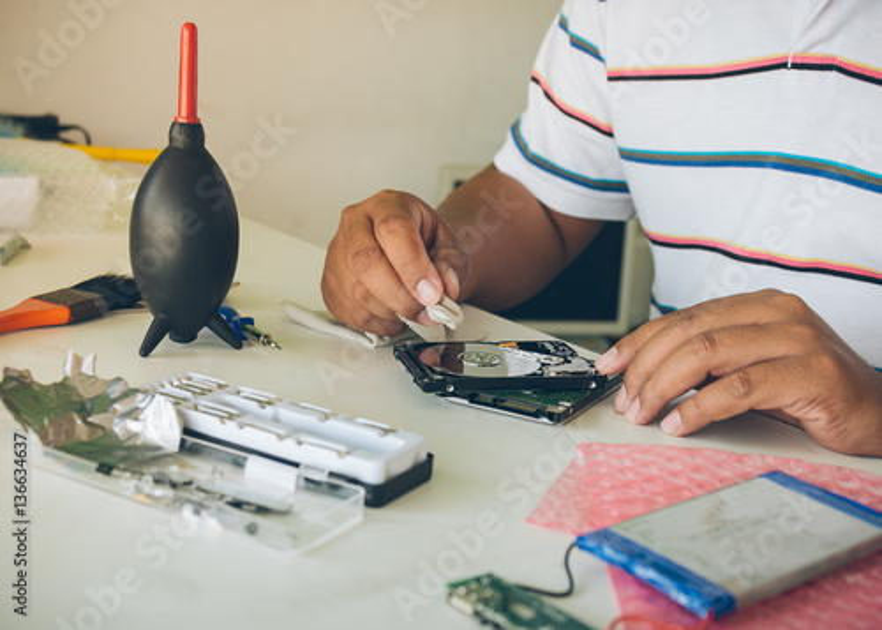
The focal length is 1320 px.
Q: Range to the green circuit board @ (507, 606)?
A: Approx. 50.7cm.
